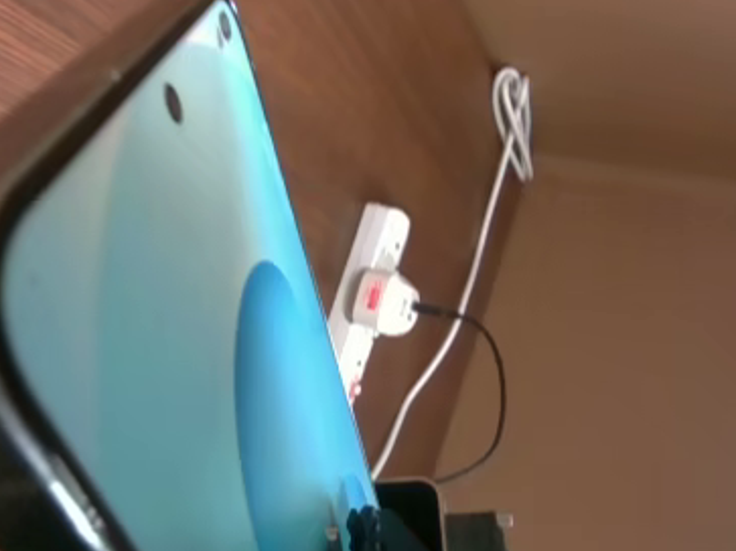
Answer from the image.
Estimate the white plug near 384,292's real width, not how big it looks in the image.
47 mm

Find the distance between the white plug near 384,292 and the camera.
Roughly 515 mm from the viewpoint.

